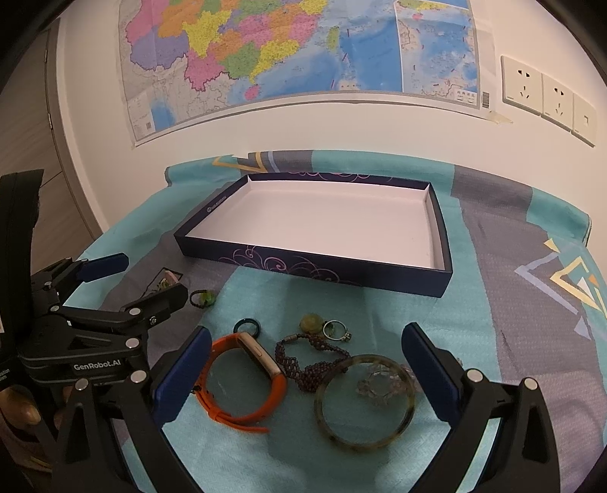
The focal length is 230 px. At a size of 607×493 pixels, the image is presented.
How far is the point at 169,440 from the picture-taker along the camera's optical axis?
99 millimetres

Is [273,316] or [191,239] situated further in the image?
[191,239]

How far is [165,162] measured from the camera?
574 mm

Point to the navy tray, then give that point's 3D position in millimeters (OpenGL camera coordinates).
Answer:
[314,266], at (10, -17, -201)

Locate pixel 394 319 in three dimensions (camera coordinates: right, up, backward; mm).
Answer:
(72, -56, -166)

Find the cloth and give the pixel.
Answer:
[512,323]

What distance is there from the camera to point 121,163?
66.3 centimetres

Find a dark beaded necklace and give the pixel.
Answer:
(308,360)

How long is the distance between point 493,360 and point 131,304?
0.248 m

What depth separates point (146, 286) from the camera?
0.230 metres

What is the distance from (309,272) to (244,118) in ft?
1.257

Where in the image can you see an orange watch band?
[243, 384]

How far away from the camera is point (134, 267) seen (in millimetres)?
265

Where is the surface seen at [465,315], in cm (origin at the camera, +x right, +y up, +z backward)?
(13.6, -5.6, -15.4)

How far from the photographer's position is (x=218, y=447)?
3.92 inches

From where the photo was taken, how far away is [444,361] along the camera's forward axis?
0.226ft

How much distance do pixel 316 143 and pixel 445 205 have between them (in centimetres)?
25.1

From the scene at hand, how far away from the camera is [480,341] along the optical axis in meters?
0.132

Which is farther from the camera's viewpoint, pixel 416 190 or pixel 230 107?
pixel 230 107

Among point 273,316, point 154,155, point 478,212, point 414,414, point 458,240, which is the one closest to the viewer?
point 414,414

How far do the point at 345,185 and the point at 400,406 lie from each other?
29.5 centimetres
